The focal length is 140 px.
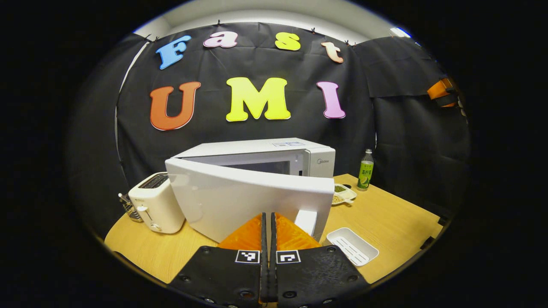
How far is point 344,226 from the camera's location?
304mm

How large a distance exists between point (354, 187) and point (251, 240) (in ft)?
1.973

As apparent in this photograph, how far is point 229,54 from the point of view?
565 mm

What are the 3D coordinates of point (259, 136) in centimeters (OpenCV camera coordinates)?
(-6.7, -11.2, 69.8)

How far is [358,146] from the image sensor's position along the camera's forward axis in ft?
2.681

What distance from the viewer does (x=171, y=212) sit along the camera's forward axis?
0.263m

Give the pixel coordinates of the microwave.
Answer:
(257,179)

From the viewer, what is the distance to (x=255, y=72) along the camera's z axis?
63.4 centimetres

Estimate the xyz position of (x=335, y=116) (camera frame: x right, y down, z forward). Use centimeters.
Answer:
(39.4, -27.1, 75.8)

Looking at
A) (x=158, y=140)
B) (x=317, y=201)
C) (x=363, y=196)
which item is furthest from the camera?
(x=158, y=140)

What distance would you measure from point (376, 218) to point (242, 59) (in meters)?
1.051

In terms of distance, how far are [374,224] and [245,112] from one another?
765 millimetres

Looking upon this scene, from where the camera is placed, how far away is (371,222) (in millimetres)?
294

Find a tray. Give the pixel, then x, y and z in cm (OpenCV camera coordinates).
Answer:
[350,246], at (18.7, 24.7, 21.6)

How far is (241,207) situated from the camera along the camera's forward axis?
162mm

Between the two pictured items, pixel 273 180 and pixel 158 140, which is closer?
pixel 273 180

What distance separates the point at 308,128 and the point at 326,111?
0.588 ft

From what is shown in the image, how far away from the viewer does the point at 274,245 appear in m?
0.078

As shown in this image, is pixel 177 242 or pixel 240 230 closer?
pixel 240 230
